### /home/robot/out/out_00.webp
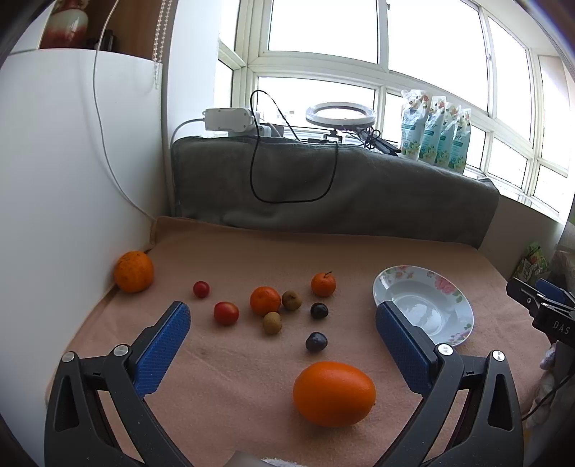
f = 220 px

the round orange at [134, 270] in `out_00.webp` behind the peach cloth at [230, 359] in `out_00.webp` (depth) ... 5.6 centimeters
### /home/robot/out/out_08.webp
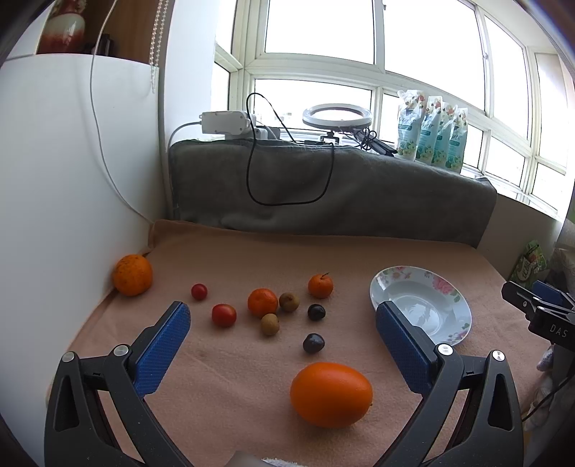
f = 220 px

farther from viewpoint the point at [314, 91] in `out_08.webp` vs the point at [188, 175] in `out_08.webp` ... The point at [314, 91] in `out_08.webp`
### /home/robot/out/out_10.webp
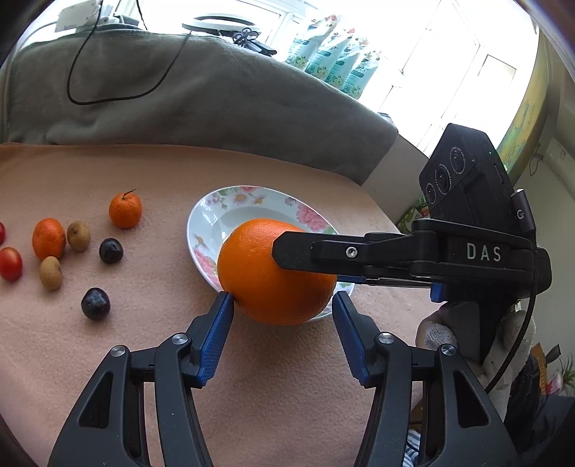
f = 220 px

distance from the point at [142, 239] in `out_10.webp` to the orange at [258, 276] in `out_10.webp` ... 15.0 centimeters
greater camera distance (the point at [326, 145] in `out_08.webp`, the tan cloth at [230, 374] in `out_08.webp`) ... The point at [326, 145] in `out_08.webp`
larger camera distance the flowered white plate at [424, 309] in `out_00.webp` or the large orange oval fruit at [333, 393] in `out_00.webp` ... The flowered white plate
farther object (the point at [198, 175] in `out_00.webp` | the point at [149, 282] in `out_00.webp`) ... The point at [198, 175] in `out_00.webp`
